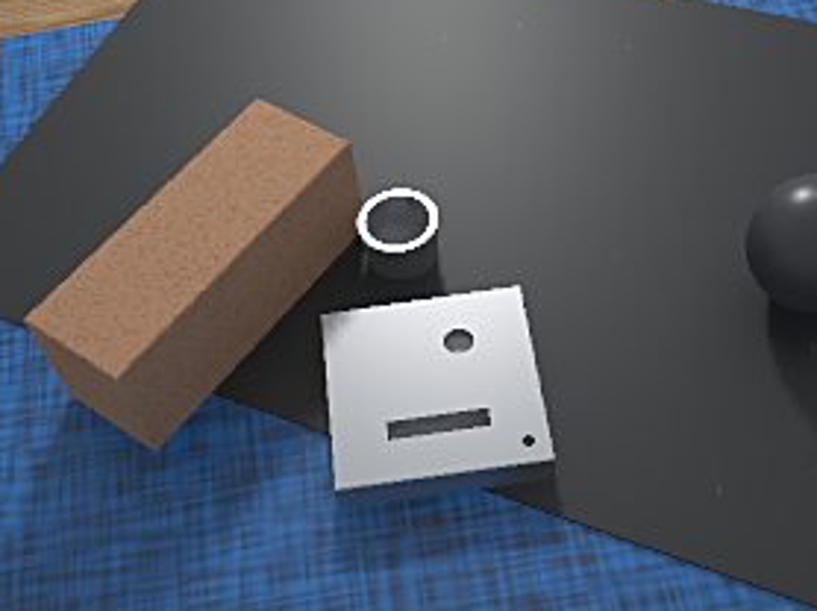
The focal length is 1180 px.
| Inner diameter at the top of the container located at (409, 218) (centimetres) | 3 |
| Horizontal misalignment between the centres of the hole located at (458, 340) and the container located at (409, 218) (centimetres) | 7 |
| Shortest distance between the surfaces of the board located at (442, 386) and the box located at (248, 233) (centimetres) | 2 |
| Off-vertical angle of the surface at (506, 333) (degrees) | 90 |
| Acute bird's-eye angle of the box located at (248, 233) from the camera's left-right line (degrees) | 53 |
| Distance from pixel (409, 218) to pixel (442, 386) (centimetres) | 10 |
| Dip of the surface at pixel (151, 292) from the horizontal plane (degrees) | 0 |
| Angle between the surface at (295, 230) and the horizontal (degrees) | 90 |
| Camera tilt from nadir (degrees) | 37 |
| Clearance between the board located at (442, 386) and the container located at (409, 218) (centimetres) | 2 |
